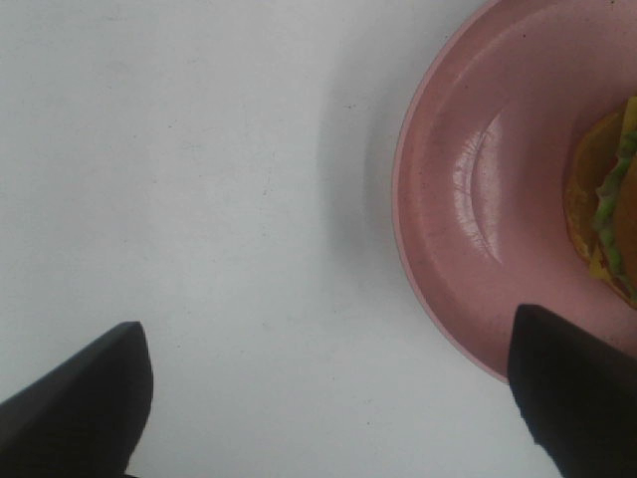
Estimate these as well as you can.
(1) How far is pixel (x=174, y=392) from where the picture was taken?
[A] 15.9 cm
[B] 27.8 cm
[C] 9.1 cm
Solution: [B]
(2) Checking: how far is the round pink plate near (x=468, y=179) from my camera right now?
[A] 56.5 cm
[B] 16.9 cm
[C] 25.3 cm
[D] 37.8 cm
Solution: [C]
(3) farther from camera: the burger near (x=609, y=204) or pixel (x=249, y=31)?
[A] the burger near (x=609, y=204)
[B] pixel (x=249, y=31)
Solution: [B]
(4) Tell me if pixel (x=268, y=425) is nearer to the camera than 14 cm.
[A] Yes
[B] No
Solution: [B]
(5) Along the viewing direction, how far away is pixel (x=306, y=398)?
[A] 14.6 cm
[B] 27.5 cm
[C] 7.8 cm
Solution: [B]
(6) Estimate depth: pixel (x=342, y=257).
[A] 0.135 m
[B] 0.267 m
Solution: [B]
